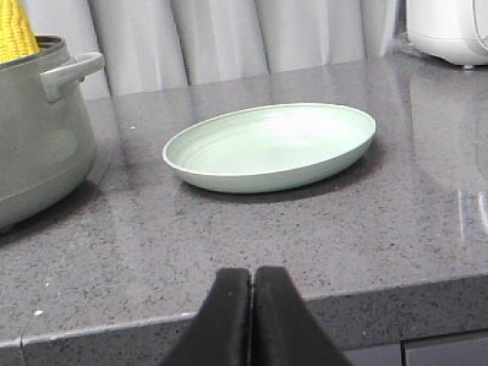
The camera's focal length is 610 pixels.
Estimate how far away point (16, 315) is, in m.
0.386
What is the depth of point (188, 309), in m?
0.364
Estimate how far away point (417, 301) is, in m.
0.363
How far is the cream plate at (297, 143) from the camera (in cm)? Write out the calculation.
Real size ≈ 19.0 cm
Endpoints: (166, 163), (373, 133)
Size in pixels = √((373 − 166)² + (163 − 133)²) = 209 px
Depth = focal length × real size / size in pixels = 610 × 19.0 / 209 = 55.5 cm
